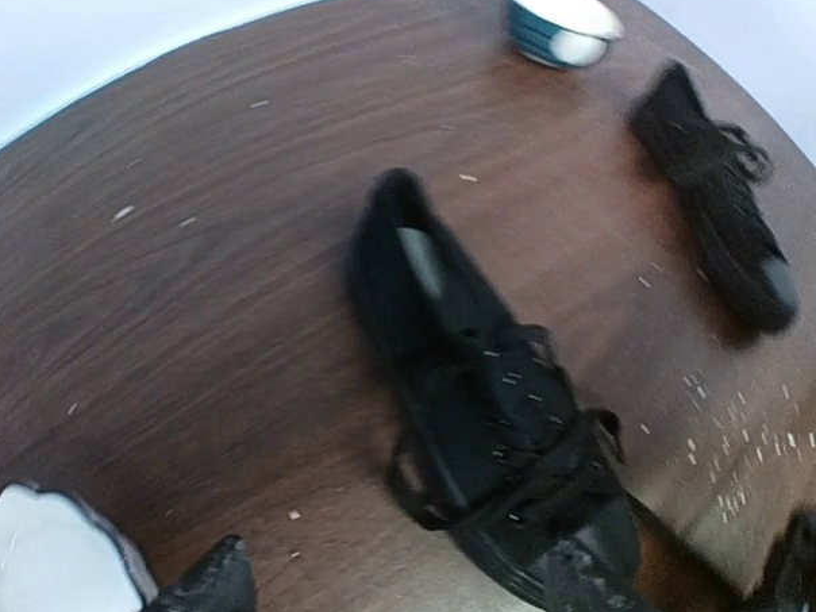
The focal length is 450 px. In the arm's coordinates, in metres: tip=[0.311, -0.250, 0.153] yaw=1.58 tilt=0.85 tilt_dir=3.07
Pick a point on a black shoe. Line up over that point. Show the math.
Black shoe: pixel (514, 470)
Going straight down, the gripper lands at: (375, 538)
Error right in the picture: about 0.064 m
Error up in the picture: about 0.032 m
Picture right, in the arm's axes = (cos(yaw), sin(yaw)) = (cos(1.58), sin(1.58)) = (-0.009, 1.000)
Picture up, in the arm's axes = (-sin(yaw), cos(yaw)) = (-1.000, -0.009)
Move = error right * picture right + error up * picture up = 0.064 * (-0.009, 1.000) + 0.032 * (-1.000, -0.009) = (-0.033, 0.064) m
New position = tip + move = (0.311, -0.250) + (-0.033, 0.064) = (0.278, -0.186) m
Length of the move = sqrt((-0.033)^2 + 0.064^2) = 0.072 m
Lined up to begin with (within 0.02 m)? 0.072 >= 0.02, so no
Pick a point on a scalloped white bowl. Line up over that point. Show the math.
Scalloped white bowl: pixel (42, 568)
Going straight down, the gripper lands at: (375, 538)
Error right in the picture: about -0.177 m
Error up in the picture: about -0.037 m
Picture right, in the arm's axes = (cos(yaw), sin(yaw)) = (cos(1.58), sin(1.58)) = (-0.009, 1.000)
Picture up, in the arm's axes = (-sin(yaw), cos(yaw)) = (-1.000, -0.009)
Move = error right * picture right + error up * picture up = -0.177 * (-0.009, 1.000) + (-0.037) * (-1.000, -0.009) = (0.039, -0.177) m
New position = tip + move = (0.311, -0.250) + (0.039, -0.177) = (0.350, -0.427) m
Length of the move = sqrt(0.039^2 + (-0.177)^2) = 0.181 m
Lined up to begin with (within 0.02 m)? 0.181 >= 0.02, so no
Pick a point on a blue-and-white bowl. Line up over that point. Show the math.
Blue-and-white bowl: pixel (565, 30)
Going straight down, the gripper lands at: (375, 538)
Error right in the picture: about 0.153 m
Error up in the picture: about 0.380 m
Picture right, in the arm's axes = (cos(yaw), sin(yaw)) = (cos(1.58), sin(1.58)) = (-0.009, 1.000)
Picture up, in the arm's axes = (-sin(yaw), cos(yaw)) = (-1.000, -0.009)
Move = error right * picture right + error up * picture up = 0.153 * (-0.009, 1.000) + 0.380 * (-1.000, -0.009) = (-0.381, 0.150) m
New position = tip + move = (0.311, -0.250) + (-0.381, 0.150) = (-0.070, -0.100) m
Length of the move = sqrt((-0.381)^2 + 0.150^2) = 0.409 m
Lined up to begin with (within 0.02 m)? 0.409 >= 0.02, so no
